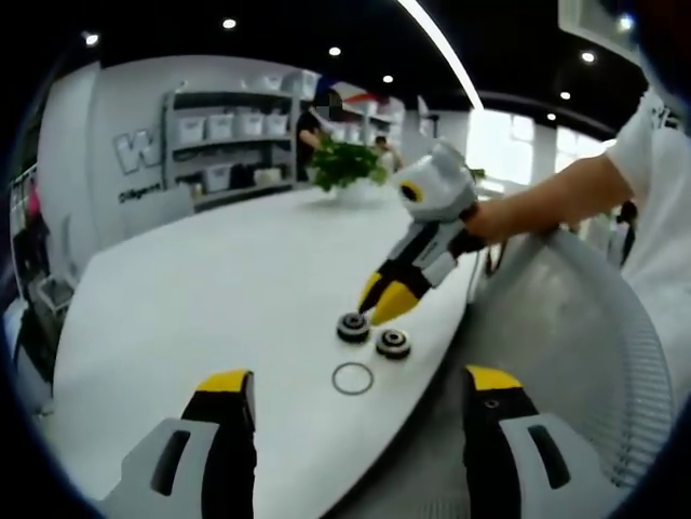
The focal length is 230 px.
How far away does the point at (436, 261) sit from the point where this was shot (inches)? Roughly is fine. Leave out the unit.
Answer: 8
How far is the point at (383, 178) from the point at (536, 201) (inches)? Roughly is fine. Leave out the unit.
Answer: 31
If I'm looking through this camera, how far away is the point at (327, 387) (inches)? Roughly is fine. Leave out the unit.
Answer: 9
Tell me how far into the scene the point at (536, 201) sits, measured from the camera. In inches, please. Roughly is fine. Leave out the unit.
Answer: 9
